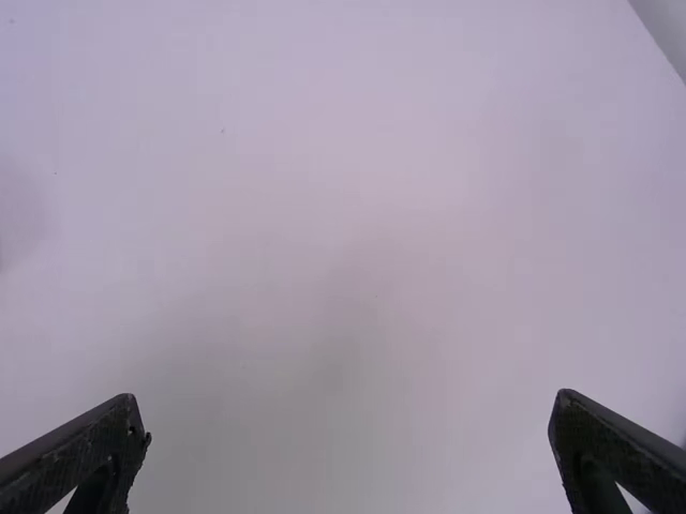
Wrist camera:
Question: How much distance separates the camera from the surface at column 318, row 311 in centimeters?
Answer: 20 centimeters

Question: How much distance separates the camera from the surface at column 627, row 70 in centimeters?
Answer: 30 centimeters

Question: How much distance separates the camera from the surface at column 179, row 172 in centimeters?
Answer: 18 centimeters

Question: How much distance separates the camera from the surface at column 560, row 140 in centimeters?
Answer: 27 centimeters

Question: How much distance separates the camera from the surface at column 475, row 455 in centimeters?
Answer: 21 centimeters

